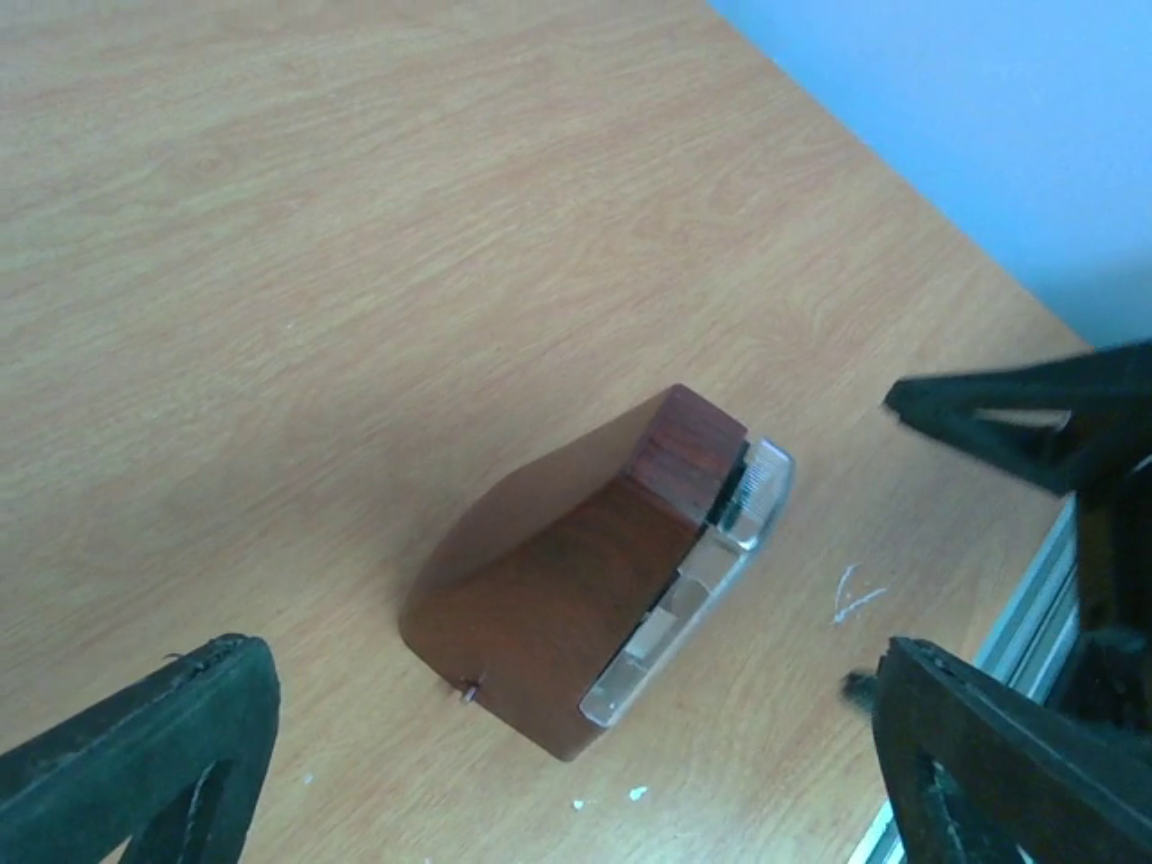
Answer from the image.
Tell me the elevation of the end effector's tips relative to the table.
About 0.251 m.
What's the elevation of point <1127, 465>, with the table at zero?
About 0.207 m.
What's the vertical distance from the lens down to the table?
About 0.347 m.
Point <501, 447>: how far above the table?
About 0.000 m.
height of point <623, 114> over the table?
About 0.000 m.
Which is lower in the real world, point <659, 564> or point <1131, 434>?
Point <659, 564>.
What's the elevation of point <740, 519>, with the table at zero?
About 0.195 m.
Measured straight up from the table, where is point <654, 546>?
About 0.176 m.
